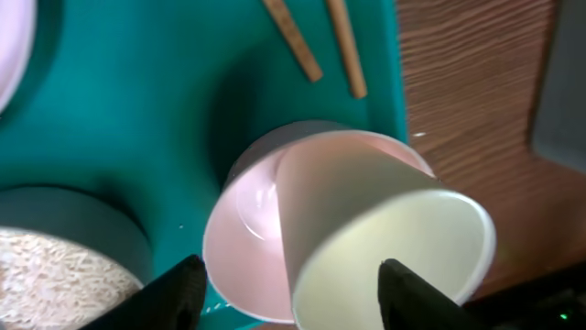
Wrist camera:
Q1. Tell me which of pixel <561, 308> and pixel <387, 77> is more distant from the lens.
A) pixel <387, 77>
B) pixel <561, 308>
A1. B

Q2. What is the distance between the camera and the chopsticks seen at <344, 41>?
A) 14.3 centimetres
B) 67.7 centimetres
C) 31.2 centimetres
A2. A

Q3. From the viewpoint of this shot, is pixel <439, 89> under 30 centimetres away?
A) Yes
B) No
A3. A

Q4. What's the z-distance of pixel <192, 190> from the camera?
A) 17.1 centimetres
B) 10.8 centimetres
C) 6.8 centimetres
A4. A

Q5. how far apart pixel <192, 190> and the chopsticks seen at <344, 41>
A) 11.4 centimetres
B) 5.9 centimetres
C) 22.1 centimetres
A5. A

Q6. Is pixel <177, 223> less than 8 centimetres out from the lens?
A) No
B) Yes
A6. A

